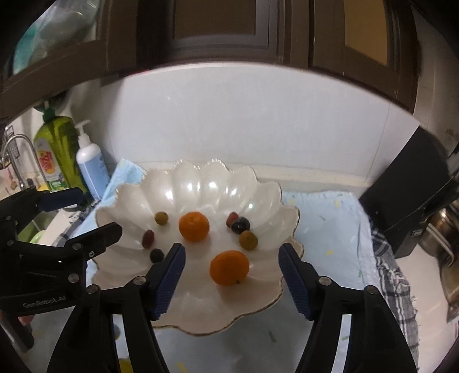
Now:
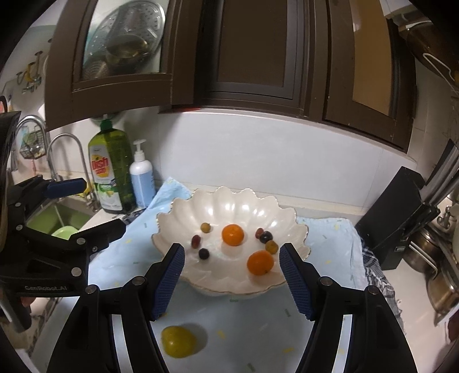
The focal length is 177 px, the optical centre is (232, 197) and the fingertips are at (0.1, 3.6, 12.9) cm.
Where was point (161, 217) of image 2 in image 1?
[101, 211]
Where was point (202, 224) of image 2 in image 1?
[157, 214]
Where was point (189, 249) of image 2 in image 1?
[139, 250]
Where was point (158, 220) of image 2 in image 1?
[96, 216]
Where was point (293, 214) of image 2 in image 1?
[277, 191]
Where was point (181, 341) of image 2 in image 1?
out of view
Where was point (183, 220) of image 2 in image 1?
[133, 212]
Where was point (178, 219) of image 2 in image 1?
[127, 211]
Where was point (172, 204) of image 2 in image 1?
[117, 192]
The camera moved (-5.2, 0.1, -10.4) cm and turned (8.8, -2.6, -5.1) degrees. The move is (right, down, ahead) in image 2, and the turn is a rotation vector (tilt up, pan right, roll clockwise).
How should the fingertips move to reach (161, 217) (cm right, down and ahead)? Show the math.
Same point in image 1: (101, 211)
Lens distortion: too large to triangulate
Estimated depth ~ 31.9 cm
Right of the camera ~ -13.5 cm
Down from the camera ~ 3.8 cm
From the fingertips = (right, down, depth) - fingertips = (-13.5, 3.8, 31.9) - (0.1, 3.6, 12.9) = (-13.6, 0.2, 19.0) cm
Would the fingertips close on that exact spot? no
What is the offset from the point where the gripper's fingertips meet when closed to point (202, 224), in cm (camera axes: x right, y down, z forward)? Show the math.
Same point in image 1: (157, 214)
Lens distortion: too large to triangulate
Estimated depth ~ 37.3 cm
Right of the camera = (x - centre x) * depth / focal length = (202 - 232) * 37.3 / 177 = -6.3 cm
Down from the camera = (y - centre y) * depth / focal length = (224 - 197) * 37.3 / 177 = 5.7 cm
From the fingertips = (right, down, depth) - fingertips = (-6.3, 5.7, 37.3) - (0.1, 3.6, 12.9) = (-6.4, 2.1, 24.4) cm
Would the fingertips close on that exact spot? no
